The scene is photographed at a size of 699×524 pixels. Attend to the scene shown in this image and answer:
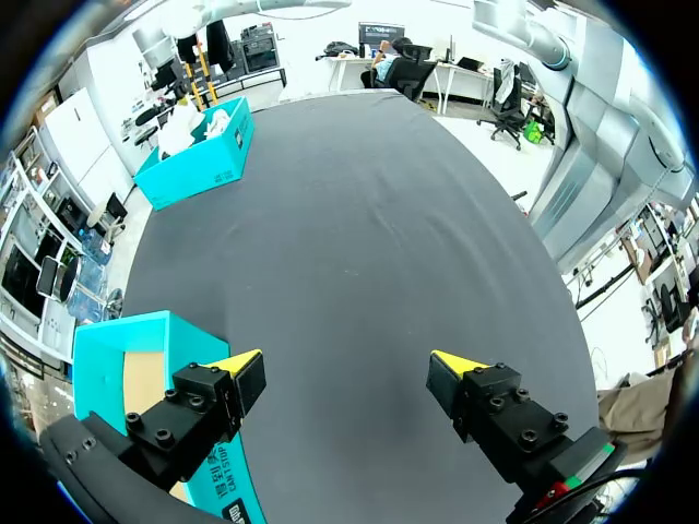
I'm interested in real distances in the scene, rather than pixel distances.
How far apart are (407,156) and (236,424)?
61.6cm

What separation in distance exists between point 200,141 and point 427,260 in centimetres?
85.8

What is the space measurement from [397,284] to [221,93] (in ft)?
11.238

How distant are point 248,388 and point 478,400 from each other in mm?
94

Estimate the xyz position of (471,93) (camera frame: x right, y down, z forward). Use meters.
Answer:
(2.048, -2.887, 2.584)

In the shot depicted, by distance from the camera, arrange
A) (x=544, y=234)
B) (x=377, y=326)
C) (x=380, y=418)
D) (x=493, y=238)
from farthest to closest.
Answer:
(x=544, y=234), (x=493, y=238), (x=377, y=326), (x=380, y=418)

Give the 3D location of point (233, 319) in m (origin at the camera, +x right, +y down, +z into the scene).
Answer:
(-0.182, 0.082, 0.329)

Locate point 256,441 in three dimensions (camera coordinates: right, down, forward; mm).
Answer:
(-126, 241, 233)

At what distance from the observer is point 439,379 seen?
0.095 meters

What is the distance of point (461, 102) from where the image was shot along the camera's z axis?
2.752 meters

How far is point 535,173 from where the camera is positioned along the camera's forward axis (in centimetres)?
178.3

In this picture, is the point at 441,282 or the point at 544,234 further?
the point at 544,234

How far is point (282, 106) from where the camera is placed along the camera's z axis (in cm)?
79.9

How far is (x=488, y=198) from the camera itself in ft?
1.483

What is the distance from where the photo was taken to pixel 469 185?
47.6 centimetres

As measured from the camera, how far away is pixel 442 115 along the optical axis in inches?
93.34

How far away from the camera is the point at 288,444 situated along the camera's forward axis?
23.3cm

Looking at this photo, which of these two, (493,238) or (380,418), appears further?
(493,238)

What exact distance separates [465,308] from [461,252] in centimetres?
10.6

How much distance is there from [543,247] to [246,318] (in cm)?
61.2

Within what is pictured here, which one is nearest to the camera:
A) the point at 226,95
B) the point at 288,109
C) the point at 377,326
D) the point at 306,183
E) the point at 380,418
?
the point at 380,418

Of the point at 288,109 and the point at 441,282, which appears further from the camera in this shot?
the point at 288,109

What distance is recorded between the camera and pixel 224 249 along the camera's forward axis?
0.400 metres
